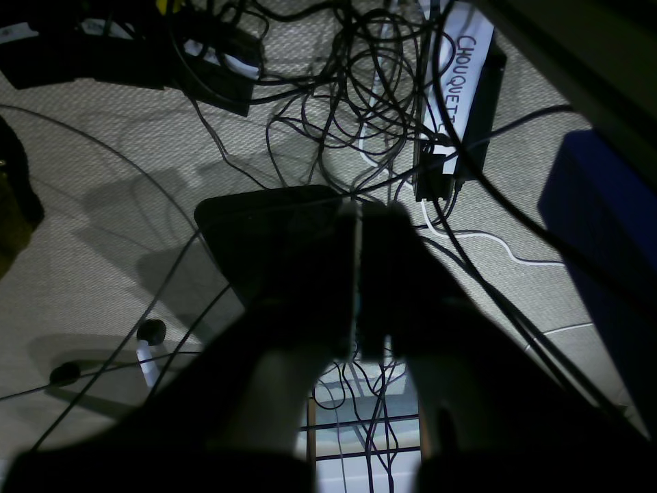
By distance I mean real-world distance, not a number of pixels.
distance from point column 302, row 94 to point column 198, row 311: 598 mm
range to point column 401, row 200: 745 mm
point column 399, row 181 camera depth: 712 mm
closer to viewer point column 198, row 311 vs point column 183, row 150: Point column 183, row 150
